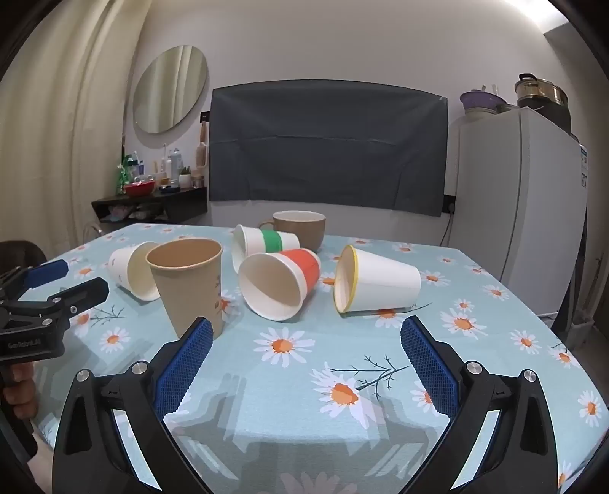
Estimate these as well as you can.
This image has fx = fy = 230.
What's the camera's distance to the tan paper cup near (190, 281)? roughly 16.2 cm
What's the camera's distance to the spot at pixel (217, 431)? roughly 11.3 cm
What's the camera's distance to the spot at pixel (227, 266)? roughly 36.5 cm
What's the camera's distance to the spot at pixel (453, 289)? roughly 31.9 cm
What's the camera's distance to the spot at pixel (233, 87)? roughly 91.8 cm
What's the camera's distance to the spot at pixel (229, 348)? roughly 19.4 cm
